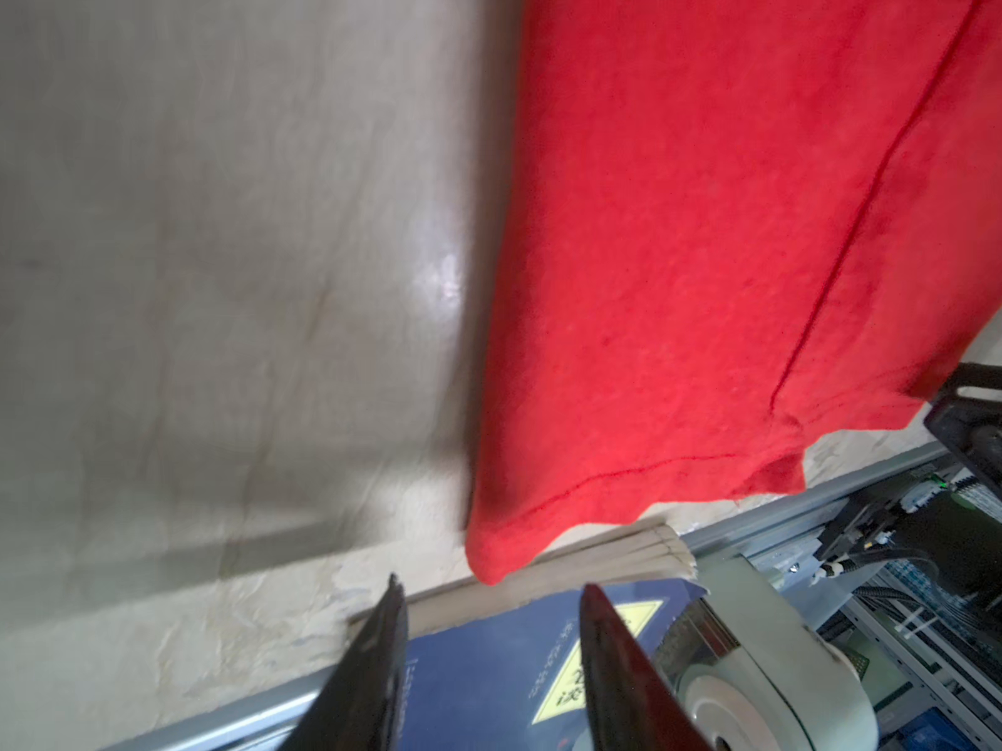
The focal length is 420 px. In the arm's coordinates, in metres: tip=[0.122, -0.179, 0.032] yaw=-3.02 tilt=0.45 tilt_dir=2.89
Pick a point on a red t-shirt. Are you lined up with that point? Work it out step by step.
Red t-shirt: pixel (727, 261)
Where the gripper would land: (455, 517)
Gap right in the image ≈ 0.062 m
Gap up in the image ≈ 0.060 m
Image right, in the arm's axes = (cos(yaw), sin(yaw)) = (cos(-3.02), sin(-3.02)) = (-0.993, -0.121)
Image up, in the arm's axes = (-sin(yaw), cos(yaw)) = (0.121, -0.993)
Move = gap right × image right + gap up × image up = 0.062 × (-0.993, -0.121) + 0.060 × (0.121, -0.993) = (-0.054, -0.067) m
Goal = tip + move = (0.122, -0.179) + (-0.054, -0.067) = (0.068, -0.246) m
Length of the move = √((-0.054)² + (-0.067)²) = 0.086 m
Lined up (within 0.02 m)? 0.086 ≥ 0.02, so no
